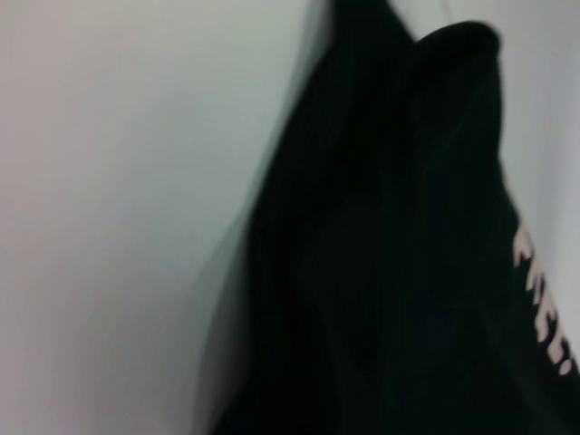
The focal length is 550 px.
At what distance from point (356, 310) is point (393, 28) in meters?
0.137

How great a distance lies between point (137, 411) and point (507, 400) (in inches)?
8.62

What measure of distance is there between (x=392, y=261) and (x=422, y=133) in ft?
0.171

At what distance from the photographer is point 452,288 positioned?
0.845 feet

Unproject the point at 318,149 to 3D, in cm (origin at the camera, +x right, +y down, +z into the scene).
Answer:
(1.2, -2.5, 19.3)

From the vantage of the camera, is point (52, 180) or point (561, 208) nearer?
point (52, 180)

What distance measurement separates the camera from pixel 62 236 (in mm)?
122

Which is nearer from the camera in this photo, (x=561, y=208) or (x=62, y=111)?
(x=62, y=111)

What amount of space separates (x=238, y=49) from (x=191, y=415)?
11.0 cm

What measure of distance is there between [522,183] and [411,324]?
270 mm

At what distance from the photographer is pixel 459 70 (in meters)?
0.233

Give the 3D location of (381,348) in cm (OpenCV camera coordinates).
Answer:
(3.4, 4.4, 19.1)

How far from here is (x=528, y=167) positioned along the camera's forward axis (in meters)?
0.466

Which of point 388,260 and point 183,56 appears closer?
point 183,56

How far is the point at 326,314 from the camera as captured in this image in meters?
0.171

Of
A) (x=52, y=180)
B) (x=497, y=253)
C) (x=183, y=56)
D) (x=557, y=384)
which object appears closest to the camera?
(x=52, y=180)

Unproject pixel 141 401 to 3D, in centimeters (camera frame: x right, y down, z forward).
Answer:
(-3.5, 4.5, 13.8)

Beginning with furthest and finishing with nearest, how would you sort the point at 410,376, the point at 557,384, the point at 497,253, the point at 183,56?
1. the point at 557,384
2. the point at 497,253
3. the point at 410,376
4. the point at 183,56

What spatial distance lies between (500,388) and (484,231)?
0.264 ft

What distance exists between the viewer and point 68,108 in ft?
0.408

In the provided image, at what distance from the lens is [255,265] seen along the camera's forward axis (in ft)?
0.557

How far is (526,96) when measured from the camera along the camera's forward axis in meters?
0.467

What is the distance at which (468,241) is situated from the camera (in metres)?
0.272
